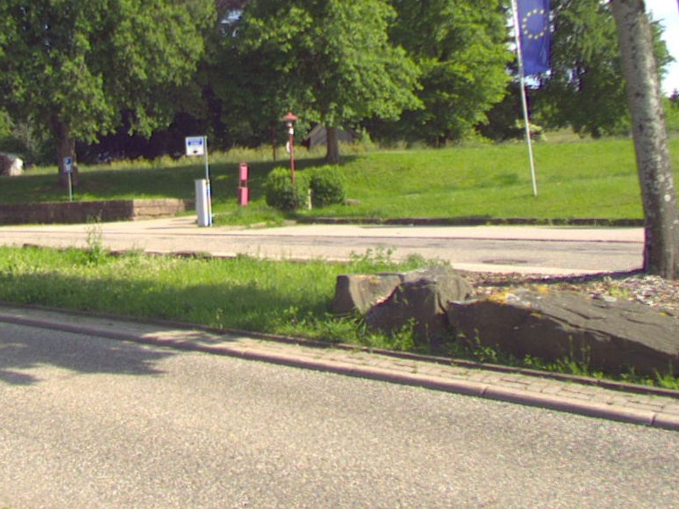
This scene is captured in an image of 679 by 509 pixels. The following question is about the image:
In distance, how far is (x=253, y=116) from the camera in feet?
133

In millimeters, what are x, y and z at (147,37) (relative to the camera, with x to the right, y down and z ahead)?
(-7752, -8651, 34483)

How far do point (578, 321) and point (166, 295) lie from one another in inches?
183

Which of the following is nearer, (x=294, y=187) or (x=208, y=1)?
(x=294, y=187)

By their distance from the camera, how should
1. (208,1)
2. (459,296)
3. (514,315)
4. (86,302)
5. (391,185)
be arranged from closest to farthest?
(514,315) < (459,296) < (86,302) < (208,1) < (391,185)

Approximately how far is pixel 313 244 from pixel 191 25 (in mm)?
17742

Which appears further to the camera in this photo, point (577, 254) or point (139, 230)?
point (139, 230)

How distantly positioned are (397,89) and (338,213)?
12.2 metres

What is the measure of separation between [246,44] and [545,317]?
33.0 m

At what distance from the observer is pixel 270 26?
4340cm

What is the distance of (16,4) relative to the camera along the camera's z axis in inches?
1358

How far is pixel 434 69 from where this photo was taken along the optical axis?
5618cm

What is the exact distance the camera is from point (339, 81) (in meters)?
39.1

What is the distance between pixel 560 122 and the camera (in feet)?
260

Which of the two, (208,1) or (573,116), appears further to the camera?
(573,116)

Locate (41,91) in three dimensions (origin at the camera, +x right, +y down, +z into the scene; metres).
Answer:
(-13.95, -7.44, 38.95)

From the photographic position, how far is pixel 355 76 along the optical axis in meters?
39.4

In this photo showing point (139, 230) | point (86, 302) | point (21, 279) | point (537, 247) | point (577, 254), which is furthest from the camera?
point (139, 230)

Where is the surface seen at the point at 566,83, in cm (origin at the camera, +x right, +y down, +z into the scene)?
(1986, -1512, 8344)

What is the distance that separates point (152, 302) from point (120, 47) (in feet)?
90.3

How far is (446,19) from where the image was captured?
186 feet

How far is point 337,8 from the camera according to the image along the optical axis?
37465 mm

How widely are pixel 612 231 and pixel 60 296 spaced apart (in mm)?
19525
